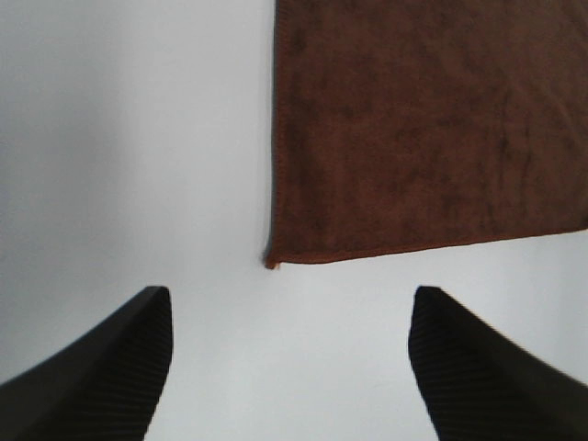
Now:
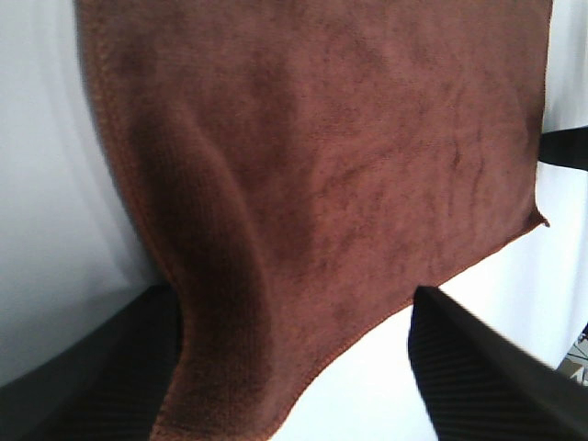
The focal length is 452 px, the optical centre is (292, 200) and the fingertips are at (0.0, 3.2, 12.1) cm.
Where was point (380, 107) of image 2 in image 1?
[439, 92]
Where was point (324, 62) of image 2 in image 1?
[399, 57]
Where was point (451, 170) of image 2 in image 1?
[500, 152]
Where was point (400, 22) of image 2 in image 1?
[454, 40]
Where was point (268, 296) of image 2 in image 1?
[356, 191]
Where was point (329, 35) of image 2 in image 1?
[402, 42]
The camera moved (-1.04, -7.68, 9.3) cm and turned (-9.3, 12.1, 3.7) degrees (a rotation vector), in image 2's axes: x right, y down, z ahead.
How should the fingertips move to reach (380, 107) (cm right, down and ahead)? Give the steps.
Match in image 1: (439, 92)
Lens distortion: small
Without the rotation = (439, 92) rotated by (9.3, -12.1, -3.7) degrees = (334, 11)
Shift in y = 11 − 107 = -96 px
Pixels from centre = 11 − 200 = -189 px
Depth = (focal length × move down − pixels from centre × move ahead) ÷ shift = (452 × (-7.68) − (-189) × 9.3) ÷ (-96) = (-3471.36 − (-1757.7)) ÷ (-96) = -1713.66 ÷ (-96) = 17.9 cm
Right of the camera = (x − centre x) × depth ÷ focal length = (380 − 292) × 17.9 ÷ 452 = 3.5 cm
Down from the camera = (y − centre y) × depth ÷ focal length = (107 − 200) × 17.9 ÷ 452 = -3.7 cm
From the fingertips = (right, down, depth) − fingertips = (3.5, -3.7, 17.9) − (0.0, 3.2, 12.1) = (3.5, -6.9, 5.8) cm
Would the fingertips close on that exact spot? no
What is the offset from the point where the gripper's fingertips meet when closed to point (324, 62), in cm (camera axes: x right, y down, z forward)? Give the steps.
Match in image 1: (399, 57)
Lens distortion: small
Without the rotation = (399, 57) rotated by (9.3, -12.1, -3.7) degrees = (293, -28)
Shift in y = -28 − 62 = -90 px
Pixels from centre = -28 − 200 = -228 px
Depth = (focal length × move down − pixels from centre × move ahead) ÷ shift = (452 × (-7.68) − (-228) × 9.3) ÷ (-90) = (-3471.36 − (-2120.4)) ÷ (-90) = -1350.96 ÷ (-90) = 15.0 cm
Right of the camera = (x − centre x) × depth ÷ focal length = (324 − 292) × 15.0 ÷ 452 = 1.1 cm
Down from the camera = (y − centre y) × depth ÷ focal length = (62 − 200) × 15.0 ÷ 452 = -4.6 cm
From the fingertips = (right, down, depth) − fingertips = (1.1, -4.6, 15.0) − (0.0, 3.2, 12.1) = (1.1, -7.8, 2.9) cm
Would the fingertips close on that exact spot? no
